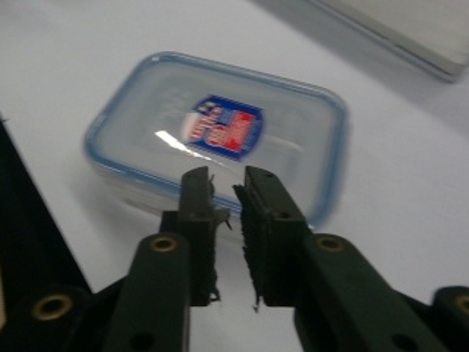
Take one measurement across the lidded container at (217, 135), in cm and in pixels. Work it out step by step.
True span: about 12.4 cm
Edges: (99, 116), (335, 173)
Span in pixels = sqrt((335 - 99)^2 + (173 - 116)^2) = 243 px
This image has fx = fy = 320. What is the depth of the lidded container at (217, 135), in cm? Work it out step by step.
Depth = focal length * true span / span in pixels = 320 * 12.4 / 243 = 16.3 cm
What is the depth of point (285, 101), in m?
0.173
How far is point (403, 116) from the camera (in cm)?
23.7
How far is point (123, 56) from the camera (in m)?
0.276
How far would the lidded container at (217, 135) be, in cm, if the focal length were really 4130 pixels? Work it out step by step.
Depth = focal length * true span / span in pixels = 4130 * 12.4 / 243 = 210.7 cm
